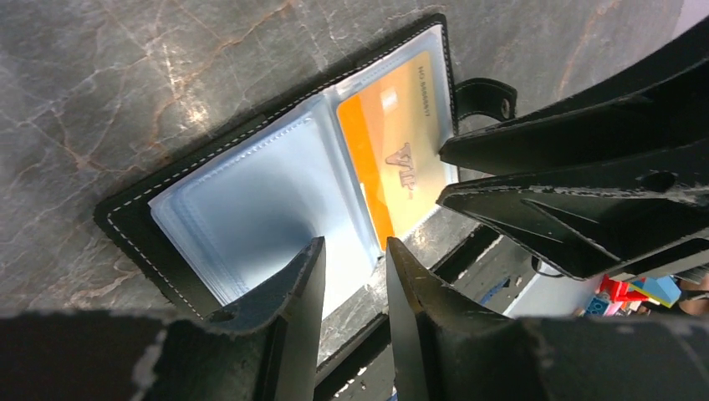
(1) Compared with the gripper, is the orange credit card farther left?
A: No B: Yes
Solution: A
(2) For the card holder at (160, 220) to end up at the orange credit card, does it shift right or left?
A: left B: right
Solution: B
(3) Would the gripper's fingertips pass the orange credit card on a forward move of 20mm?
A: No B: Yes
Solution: A
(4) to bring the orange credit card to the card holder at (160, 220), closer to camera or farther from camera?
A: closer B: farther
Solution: A
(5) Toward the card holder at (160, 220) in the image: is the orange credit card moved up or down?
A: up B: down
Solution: B
